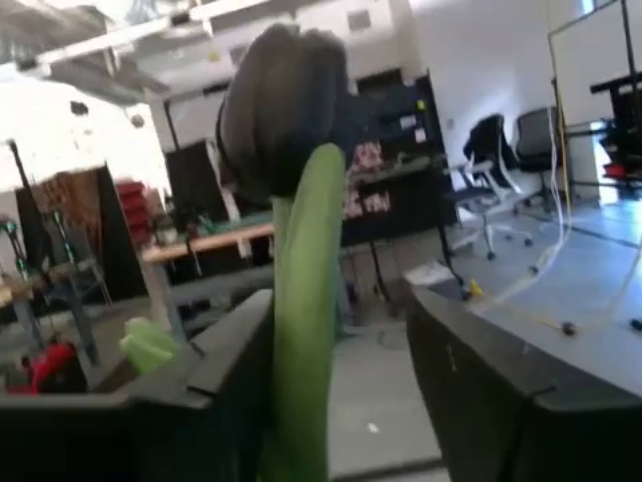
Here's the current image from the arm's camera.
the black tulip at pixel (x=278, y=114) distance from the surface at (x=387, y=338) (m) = 2.73
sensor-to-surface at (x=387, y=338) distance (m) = 2.72
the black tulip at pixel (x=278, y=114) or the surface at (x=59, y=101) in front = black tulip at pixel (x=278, y=114)
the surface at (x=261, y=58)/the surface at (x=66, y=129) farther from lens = surface at (x=66, y=129)
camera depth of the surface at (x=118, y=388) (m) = 2.73
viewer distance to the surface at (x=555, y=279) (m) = 3.29
